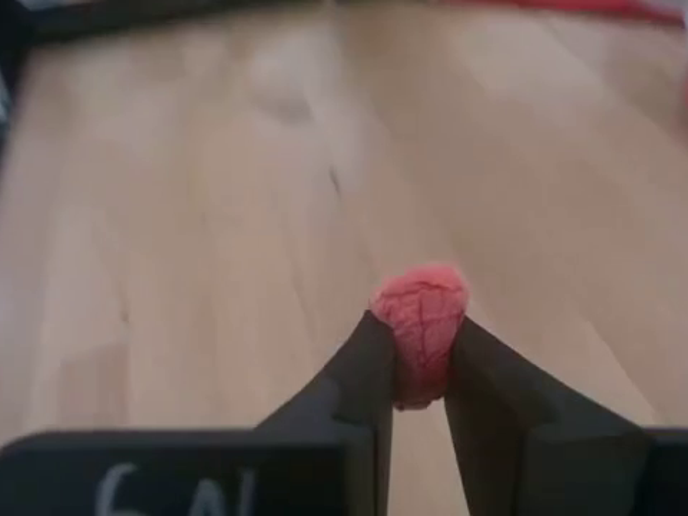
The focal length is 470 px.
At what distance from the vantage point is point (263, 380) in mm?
238

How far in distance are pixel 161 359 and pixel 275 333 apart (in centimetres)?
6.1

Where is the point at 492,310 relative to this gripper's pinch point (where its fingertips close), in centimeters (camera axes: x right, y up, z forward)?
(6.2, -1.1, 13.9)

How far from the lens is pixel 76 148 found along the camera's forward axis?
0.37m

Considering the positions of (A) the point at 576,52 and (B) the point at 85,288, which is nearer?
(B) the point at 85,288

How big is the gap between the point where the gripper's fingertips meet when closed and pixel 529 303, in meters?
0.16

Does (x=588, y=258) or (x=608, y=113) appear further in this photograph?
(x=608, y=113)

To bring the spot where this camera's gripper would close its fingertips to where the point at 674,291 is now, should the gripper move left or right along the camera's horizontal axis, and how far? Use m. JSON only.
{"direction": "right", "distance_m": 0.163}

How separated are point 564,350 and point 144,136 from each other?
332 mm

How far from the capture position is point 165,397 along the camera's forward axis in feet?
0.78

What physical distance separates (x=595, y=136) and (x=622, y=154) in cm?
2.4

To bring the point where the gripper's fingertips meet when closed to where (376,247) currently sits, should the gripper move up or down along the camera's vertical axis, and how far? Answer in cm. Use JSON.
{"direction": "up", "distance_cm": 2.4}

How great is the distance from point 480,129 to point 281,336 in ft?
0.69

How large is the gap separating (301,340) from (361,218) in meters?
0.09

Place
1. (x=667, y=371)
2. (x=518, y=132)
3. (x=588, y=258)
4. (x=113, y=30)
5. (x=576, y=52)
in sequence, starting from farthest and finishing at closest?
(x=113, y=30), (x=576, y=52), (x=518, y=132), (x=588, y=258), (x=667, y=371)

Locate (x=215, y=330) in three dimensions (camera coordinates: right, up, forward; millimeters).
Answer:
(-69, -39, 258)

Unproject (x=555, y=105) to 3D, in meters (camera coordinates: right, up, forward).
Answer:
(0.163, 0.118, 0.344)

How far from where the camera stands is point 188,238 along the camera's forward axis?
30.1 centimetres

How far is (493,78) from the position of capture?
372 millimetres

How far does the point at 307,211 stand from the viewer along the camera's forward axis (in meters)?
0.30

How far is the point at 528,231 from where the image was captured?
27.6 cm

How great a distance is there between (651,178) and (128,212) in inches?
13.74

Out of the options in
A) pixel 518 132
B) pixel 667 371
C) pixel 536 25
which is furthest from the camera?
pixel 536 25

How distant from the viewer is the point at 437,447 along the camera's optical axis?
0.21m

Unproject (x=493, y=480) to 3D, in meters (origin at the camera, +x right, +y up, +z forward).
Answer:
(0.025, -0.038, 0.077)

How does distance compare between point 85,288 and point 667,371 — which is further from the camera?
point 85,288

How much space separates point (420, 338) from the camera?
0.09 m
